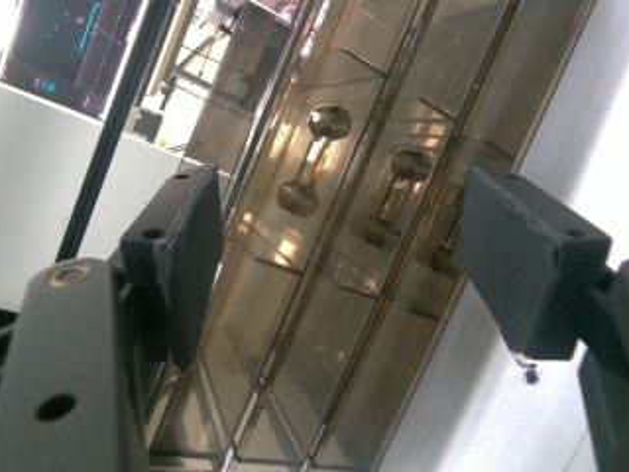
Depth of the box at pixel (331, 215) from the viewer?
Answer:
It's 0.142 metres away.
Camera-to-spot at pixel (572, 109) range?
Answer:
It's roughly 0.158 metres from the lens.
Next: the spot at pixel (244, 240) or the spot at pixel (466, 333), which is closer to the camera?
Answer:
The spot at pixel (244, 240) is closer to the camera.
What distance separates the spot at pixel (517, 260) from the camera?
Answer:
Depth: 0.091 metres.
